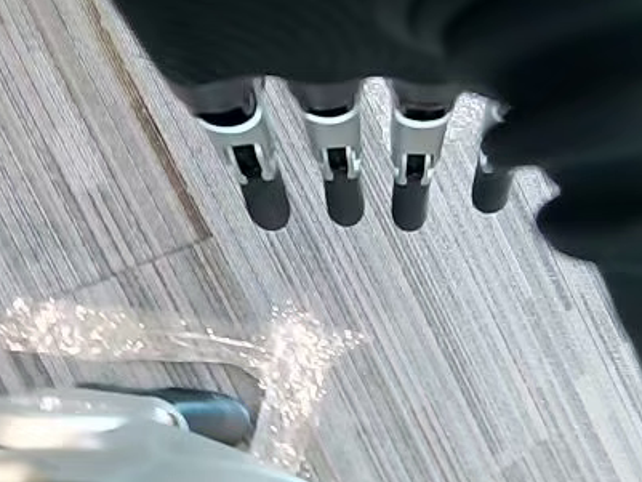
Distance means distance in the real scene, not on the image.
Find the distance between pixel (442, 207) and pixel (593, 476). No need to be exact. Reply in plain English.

The distance separating pixel (442, 207) and pixel (593, 476) is roughly 42 cm.

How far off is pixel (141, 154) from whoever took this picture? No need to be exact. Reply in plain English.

In camera coordinates, pixel (141, 154) has a depth of 58 cm.

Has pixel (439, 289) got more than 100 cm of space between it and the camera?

no

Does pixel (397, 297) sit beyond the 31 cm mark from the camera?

yes

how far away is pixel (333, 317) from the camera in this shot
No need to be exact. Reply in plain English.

Measured from the camera, pixel (333, 317) is 59 cm away.

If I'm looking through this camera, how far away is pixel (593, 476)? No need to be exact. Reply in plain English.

In this image, the depth of pixel (593, 476) is roughly 61 cm.

